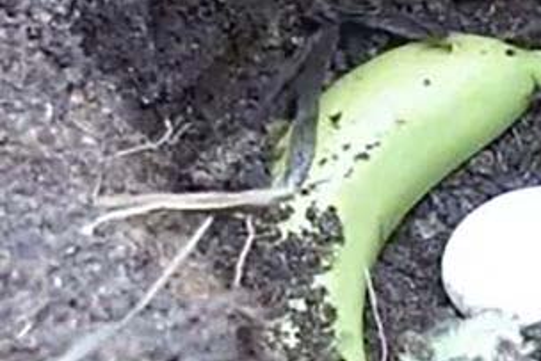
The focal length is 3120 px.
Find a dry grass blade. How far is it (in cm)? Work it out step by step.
Location: (185, 203)
Edges: (82, 228), (292, 192)
Size in pixels = √((292 − 82)² + (228 − 192)²) = 213 px
Real size ≈ 5.2 cm
Distance from the camera = focal length × real size ÷ size in pixels = 3120 × 5.2 ÷ 213 = 76.2 cm
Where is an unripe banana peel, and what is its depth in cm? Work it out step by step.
Location: (399, 166)
Edges: (282, 340), (492, 38)
Size in pixels = √((492 − 282)² + (340 − 38)²) = 368 px
Real size ≈ 10.3 cm
Distance from the camera = focal length × real size ÷ size in pixels = 3120 × 10.3 ÷ 368 = 87.3 cm
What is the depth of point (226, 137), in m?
0.861
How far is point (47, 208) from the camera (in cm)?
74.1
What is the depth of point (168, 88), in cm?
85.8
